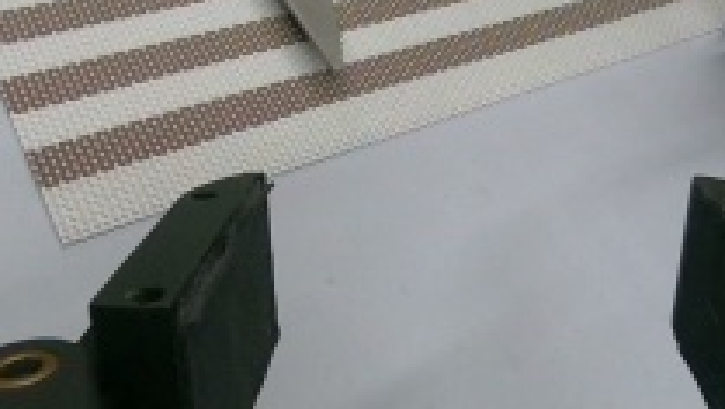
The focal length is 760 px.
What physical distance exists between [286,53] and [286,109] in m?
0.019

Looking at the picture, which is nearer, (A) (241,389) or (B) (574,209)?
(A) (241,389)

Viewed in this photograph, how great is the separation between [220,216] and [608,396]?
0.093 m

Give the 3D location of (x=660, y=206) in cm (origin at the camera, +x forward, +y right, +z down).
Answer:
(18.0, 7.4, 0.0)

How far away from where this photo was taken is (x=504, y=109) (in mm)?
193

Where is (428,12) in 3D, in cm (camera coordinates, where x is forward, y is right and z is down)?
(21.3, 1.9, -5.4)

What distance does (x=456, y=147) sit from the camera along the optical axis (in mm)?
183

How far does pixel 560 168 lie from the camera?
7.23 inches

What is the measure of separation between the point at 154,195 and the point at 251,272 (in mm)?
73

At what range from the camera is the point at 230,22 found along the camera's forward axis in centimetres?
20.0

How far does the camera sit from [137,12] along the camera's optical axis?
0.198 m

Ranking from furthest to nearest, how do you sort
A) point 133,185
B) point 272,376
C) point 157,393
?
point 133,185 → point 272,376 → point 157,393

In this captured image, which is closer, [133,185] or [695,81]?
[133,185]

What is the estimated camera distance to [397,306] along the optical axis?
155 millimetres

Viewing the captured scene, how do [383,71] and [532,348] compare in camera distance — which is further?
[383,71]

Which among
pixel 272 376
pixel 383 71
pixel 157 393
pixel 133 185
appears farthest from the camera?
pixel 383 71

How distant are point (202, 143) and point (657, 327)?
0.358 feet

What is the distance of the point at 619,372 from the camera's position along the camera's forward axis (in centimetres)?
15.1

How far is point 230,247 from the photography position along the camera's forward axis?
9.1cm

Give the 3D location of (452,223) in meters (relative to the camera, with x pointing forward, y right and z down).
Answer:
(0.169, 0.021, 0.004)

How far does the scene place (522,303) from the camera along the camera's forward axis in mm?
159

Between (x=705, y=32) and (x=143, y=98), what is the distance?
0.164m

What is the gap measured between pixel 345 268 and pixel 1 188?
72 mm
